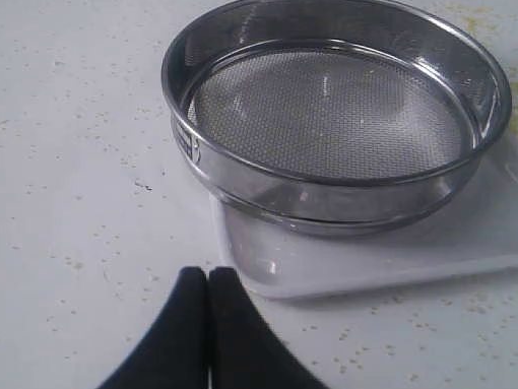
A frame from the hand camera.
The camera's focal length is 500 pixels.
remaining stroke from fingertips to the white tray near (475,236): 15.2 centimeters
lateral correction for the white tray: right
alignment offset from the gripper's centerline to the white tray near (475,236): 15.3 centimeters to the right, 6.2 centimeters down
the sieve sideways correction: 9.3 centimeters to the right
